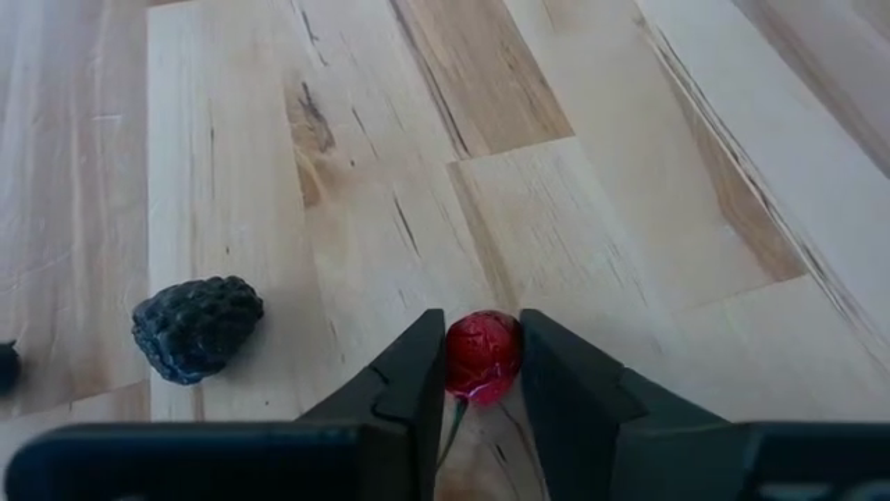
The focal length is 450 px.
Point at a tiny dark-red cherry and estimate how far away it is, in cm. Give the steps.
Pixel: (483, 350)
Edges: (483, 311), (483, 405)
Span in pixels = 405 − 311 = 94 px
True span ≈ 2.1 cm
Depth = focal length × true span / span in pixels = 450 × 2.1 / 94 = 10.1 cm
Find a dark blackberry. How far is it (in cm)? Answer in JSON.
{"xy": [196, 330], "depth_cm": 9.7}
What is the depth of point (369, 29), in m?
0.167
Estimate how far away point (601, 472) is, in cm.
6.3
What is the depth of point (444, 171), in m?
0.139
